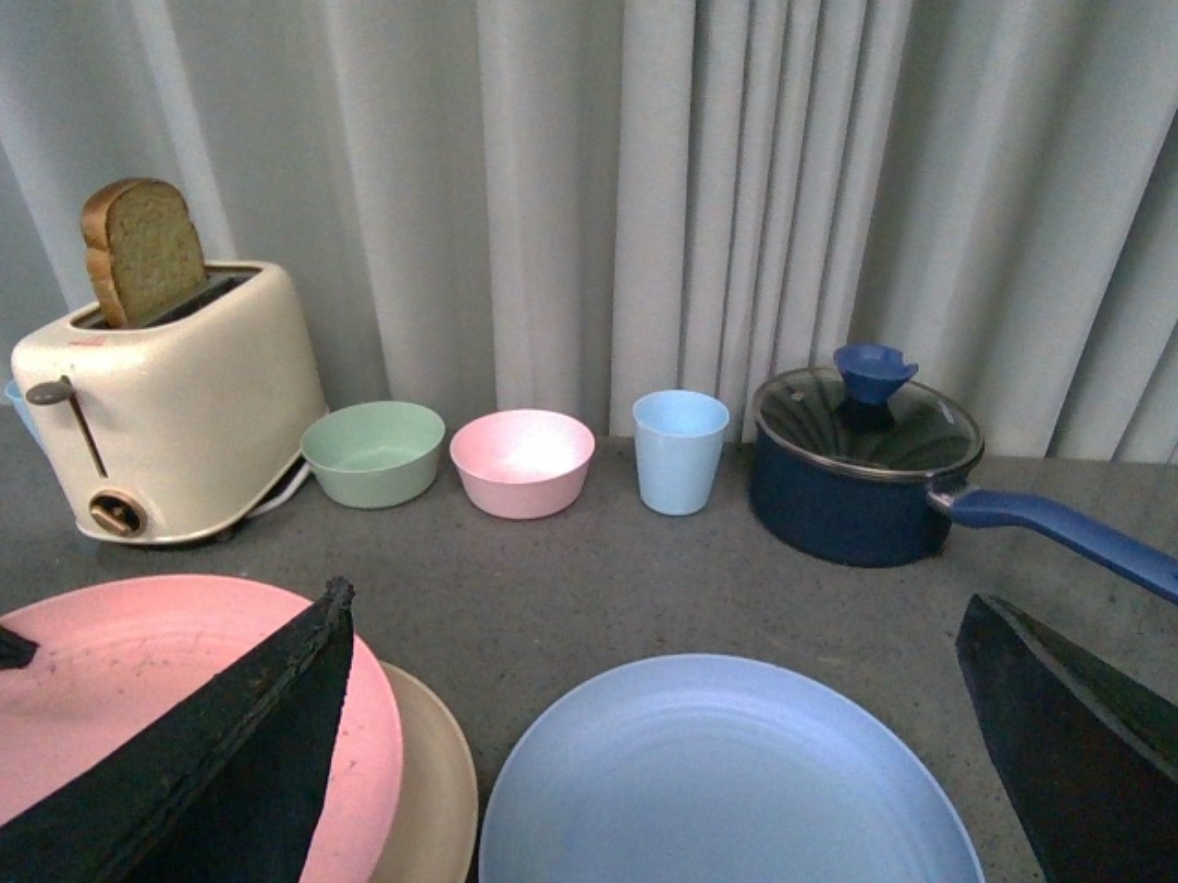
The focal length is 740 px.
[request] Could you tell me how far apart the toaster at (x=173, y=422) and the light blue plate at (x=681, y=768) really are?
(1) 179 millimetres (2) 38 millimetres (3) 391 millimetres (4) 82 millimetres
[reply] 3
